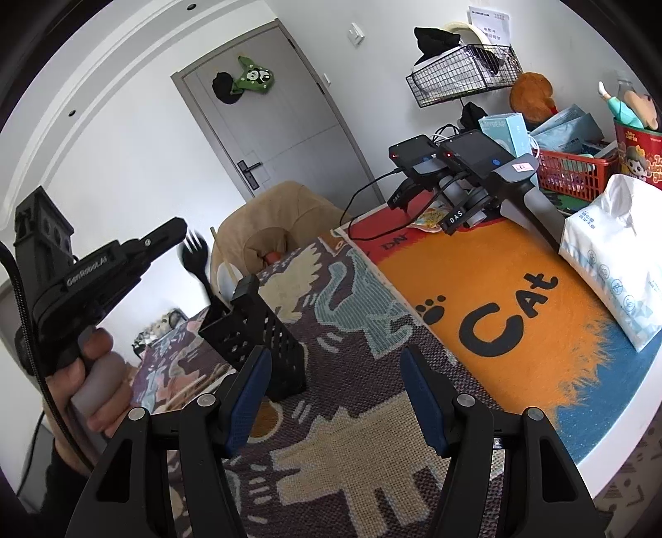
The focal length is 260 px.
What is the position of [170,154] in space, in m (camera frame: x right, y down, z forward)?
(-1.160, -0.916, 1.349)

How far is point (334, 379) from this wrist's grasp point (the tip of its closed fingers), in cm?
13.7

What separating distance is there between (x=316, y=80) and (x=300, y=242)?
55.54 inches

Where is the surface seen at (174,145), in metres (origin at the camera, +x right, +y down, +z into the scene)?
(-1.124, -0.974, 1.328)

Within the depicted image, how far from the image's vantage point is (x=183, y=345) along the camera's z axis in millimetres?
526

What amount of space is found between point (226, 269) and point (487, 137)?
378 mm

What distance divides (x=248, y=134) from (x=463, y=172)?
164.2 centimetres

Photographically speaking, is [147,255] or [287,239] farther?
[287,239]

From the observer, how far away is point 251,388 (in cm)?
8.4

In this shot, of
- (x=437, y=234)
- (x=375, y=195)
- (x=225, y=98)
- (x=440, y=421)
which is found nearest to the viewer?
(x=440, y=421)

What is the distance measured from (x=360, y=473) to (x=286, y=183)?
30.00 inches

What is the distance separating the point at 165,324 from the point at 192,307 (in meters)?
0.30

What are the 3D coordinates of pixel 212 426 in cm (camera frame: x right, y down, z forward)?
(-3.8, 4.3, 6.3)

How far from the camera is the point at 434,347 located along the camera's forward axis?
0.695ft

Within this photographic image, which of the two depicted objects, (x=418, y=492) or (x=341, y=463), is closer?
(x=418, y=492)

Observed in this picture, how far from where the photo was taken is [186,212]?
61.84 inches

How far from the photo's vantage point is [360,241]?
498mm

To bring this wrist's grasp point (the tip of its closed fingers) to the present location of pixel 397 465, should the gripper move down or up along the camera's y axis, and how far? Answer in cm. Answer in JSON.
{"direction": "down", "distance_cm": 9.6}

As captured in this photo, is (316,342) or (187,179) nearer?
(316,342)

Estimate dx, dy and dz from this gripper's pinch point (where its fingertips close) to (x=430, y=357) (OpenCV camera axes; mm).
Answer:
(83, 27, 78)

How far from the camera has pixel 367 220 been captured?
22.77 inches

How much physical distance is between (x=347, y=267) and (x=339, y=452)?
0.30 m

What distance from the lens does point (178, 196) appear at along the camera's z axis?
1502mm

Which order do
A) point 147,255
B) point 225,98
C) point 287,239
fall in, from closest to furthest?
point 147,255, point 287,239, point 225,98

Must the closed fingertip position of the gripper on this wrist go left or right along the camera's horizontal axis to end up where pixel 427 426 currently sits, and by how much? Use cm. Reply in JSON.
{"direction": "right", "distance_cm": 2.9}

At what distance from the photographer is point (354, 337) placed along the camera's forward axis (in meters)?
0.29

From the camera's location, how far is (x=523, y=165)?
0.688 feet
